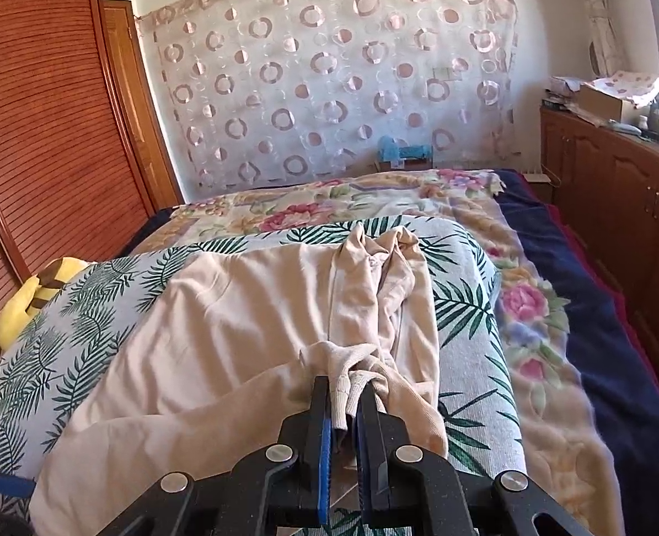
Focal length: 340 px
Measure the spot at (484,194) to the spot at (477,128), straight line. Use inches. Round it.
36 in
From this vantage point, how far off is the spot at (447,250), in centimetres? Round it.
36 cm
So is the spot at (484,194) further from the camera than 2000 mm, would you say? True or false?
False
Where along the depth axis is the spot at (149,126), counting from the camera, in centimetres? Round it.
197 cm
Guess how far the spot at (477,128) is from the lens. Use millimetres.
1866 mm
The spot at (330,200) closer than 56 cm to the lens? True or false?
False
